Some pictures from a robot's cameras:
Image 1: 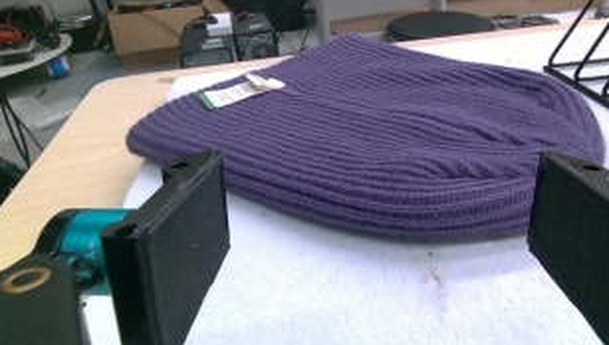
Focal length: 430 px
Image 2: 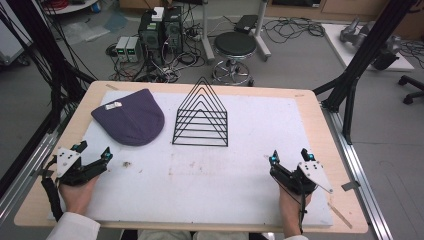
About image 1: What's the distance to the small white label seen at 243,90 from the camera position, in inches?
12.3

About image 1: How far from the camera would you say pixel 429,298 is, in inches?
6.7

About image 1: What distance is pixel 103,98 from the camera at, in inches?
17.0

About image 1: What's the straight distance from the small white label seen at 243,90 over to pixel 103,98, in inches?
7.6

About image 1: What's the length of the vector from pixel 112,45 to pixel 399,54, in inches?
110.0

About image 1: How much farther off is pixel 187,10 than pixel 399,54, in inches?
76.1

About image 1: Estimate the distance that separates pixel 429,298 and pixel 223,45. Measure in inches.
56.4

